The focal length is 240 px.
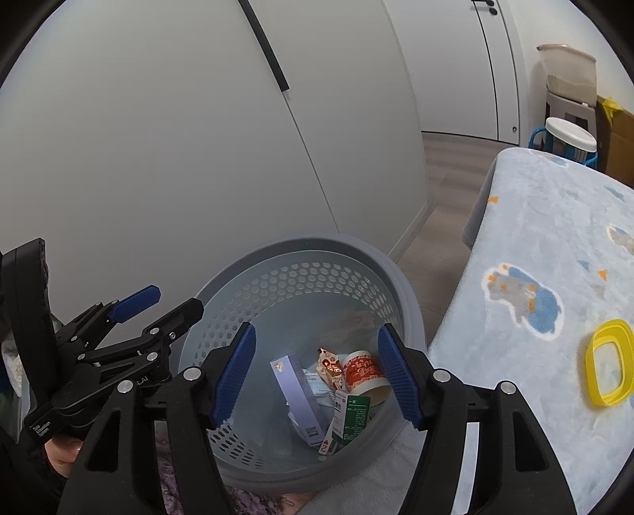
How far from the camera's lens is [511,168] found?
0.876ft

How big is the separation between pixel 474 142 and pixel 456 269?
1.15 meters

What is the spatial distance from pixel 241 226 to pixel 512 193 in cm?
41.3

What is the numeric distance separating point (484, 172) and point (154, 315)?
1.46m

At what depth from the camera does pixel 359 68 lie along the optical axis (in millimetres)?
431

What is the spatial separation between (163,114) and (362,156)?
44.7 cm

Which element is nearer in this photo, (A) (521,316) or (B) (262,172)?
(A) (521,316)

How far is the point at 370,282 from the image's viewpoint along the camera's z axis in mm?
248

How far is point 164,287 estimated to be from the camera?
1.038 ft

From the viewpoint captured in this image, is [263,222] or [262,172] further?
[263,222]

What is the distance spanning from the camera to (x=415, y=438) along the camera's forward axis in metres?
0.12

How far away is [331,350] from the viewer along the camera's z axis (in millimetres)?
411

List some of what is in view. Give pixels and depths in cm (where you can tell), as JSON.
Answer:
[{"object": "red paper cup", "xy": [363, 372], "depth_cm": 34.0}, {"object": "blue blanket", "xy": [535, 238]}, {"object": "yellow ring-shaped lid", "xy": [610, 363]}, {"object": "crinkled wrapper", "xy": [331, 367], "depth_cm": 39.5}, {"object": "green box", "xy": [355, 418], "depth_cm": 27.1}, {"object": "blue carton", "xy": [298, 390], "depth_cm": 32.4}]

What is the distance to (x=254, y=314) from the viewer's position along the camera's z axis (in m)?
0.34

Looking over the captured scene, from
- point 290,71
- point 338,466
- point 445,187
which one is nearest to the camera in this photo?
point 338,466

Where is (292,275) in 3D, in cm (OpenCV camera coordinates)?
(-3.3, 1.3, 31.8)

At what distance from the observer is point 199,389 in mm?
67

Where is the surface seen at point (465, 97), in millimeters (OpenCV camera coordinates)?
(970, -1103, 1088)
